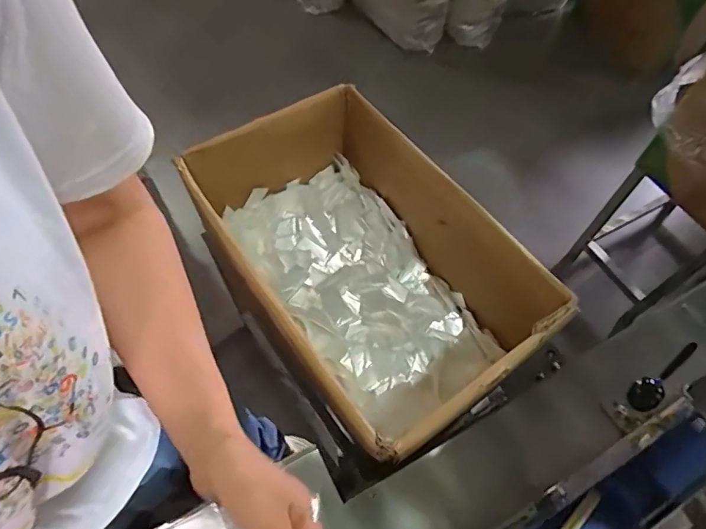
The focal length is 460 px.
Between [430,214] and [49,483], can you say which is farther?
[430,214]

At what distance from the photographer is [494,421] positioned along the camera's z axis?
1.909ft

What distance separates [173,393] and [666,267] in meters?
1.754

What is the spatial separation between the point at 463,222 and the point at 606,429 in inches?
12.51

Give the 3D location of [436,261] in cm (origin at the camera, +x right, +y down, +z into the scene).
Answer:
(14.6, -0.5, 79.0)

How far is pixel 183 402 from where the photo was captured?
345 millimetres

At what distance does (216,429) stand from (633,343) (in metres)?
0.527

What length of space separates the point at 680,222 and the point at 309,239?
164.8 cm

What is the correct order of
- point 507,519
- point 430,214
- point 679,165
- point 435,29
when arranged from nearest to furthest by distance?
1. point 507,519
2. point 430,214
3. point 679,165
4. point 435,29

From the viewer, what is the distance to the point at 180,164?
0.642 metres

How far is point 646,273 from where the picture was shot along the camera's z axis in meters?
1.625

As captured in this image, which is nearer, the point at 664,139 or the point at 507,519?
the point at 507,519

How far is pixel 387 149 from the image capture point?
0.713 m

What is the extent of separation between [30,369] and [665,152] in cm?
126.3

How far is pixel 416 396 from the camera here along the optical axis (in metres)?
0.706

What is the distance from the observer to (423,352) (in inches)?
27.73

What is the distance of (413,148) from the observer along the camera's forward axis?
26.28 inches

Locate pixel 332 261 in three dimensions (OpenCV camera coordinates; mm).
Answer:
(-34, -6, 798)

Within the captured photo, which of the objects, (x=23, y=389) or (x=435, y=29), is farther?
(x=435, y=29)

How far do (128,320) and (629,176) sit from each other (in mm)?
1229

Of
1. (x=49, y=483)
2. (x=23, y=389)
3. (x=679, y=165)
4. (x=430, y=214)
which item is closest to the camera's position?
(x=23, y=389)

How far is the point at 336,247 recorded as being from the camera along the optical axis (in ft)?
2.643

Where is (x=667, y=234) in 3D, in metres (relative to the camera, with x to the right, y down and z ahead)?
(1.276, -0.122, 1.791)
